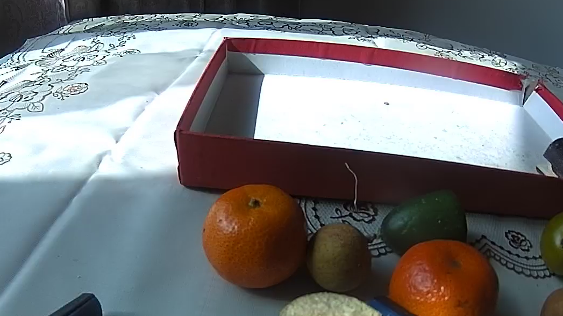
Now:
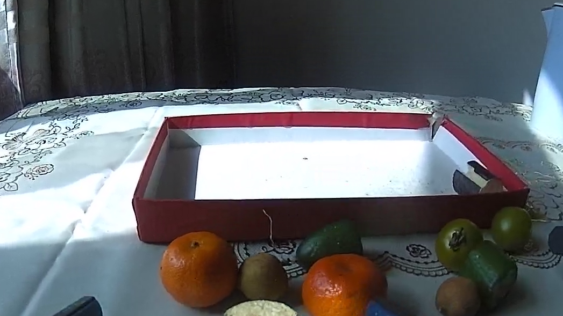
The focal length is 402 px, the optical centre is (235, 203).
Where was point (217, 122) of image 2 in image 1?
[285, 48]
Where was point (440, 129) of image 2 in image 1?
[533, 95]
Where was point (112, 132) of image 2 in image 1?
[161, 52]
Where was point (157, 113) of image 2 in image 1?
[215, 34]
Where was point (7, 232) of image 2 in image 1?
[21, 161]
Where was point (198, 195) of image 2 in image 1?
[258, 132]
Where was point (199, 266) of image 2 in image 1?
[257, 236]
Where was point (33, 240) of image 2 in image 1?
[49, 173]
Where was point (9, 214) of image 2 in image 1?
[28, 140]
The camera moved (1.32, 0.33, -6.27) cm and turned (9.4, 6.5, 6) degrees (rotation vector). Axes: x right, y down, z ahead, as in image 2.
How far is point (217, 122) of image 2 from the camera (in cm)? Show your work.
Same point in image 1: (285, 48)
Lens distortion: too large to triangulate
Estimated depth ≈ 42.7 cm
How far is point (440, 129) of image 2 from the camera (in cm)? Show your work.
Same point in image 1: (533, 95)
Lens distortion: too large to triangulate
Estimated depth ≈ 43.0 cm
